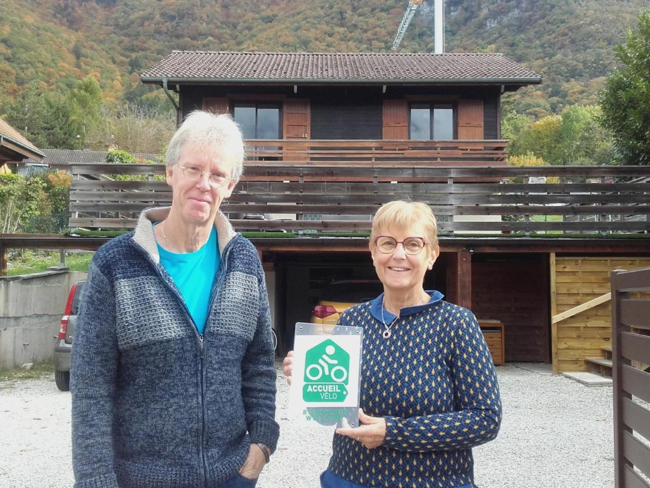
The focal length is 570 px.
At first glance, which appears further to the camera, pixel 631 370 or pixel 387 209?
pixel 631 370

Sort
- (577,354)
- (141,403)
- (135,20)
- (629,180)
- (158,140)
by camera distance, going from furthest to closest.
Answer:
(135,20) > (158,140) > (629,180) > (577,354) > (141,403)

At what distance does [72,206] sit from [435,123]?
10976mm

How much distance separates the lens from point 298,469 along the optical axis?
4.44 m

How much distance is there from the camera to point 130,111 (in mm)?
52875

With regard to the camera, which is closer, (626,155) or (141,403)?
(141,403)

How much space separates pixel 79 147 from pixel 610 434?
180 feet

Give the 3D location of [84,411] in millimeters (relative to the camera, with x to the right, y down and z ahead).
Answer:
(-677, 473, 1599)

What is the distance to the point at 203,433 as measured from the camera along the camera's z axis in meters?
1.70

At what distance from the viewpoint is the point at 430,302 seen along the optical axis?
1.77m

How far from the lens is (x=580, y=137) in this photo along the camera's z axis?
39562mm

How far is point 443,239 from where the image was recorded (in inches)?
356

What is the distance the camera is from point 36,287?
30.8 ft

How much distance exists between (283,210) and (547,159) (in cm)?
4001

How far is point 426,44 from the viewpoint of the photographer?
62000mm

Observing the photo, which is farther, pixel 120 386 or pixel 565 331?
pixel 565 331

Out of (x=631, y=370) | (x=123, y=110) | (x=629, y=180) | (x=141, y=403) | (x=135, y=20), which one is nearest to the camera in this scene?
(x=141, y=403)

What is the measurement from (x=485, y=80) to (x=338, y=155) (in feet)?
15.2

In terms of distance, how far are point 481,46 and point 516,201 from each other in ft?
160

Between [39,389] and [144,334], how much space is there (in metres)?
6.89

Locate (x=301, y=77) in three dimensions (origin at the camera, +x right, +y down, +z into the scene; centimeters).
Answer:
(-66, -467, 1597)

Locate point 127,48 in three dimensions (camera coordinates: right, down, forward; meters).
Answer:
(-21.47, -21.24, 61.69)

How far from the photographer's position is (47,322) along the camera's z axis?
9688mm
